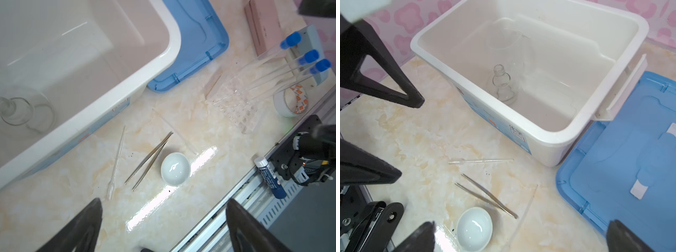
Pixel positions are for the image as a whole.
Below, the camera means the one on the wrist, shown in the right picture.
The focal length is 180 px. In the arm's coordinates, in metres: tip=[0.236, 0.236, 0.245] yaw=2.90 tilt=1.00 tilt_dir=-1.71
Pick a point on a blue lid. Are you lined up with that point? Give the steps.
Blue lid: pixel (666, 162)
Spot straight below the gripper: (540, 236)
Gap right in the image ≈ 0.231 m
Gap up in the image ≈ 0.105 m
Image right, in the arm's axes = (cos(yaw), sin(yaw)) = (cos(2.90), sin(2.90)) = (-0.971, 0.239)
Image up, in the arm's axes = (-sin(yaw), cos(yaw)) = (-0.239, -0.971)
Move = gap right × image right + gap up × image up = 0.231 × (-0.971, 0.239) + 0.105 × (-0.239, -0.971) = (-0.249, -0.047) m
Goal = tip + move = (0.236, 0.236) + (-0.249, -0.047) = (-0.013, 0.189) m
Length of the move = √((-0.249)² + (-0.047)²) = 0.253 m
Lined up (within 0.02 m)? 0.253 ≥ 0.02, so no
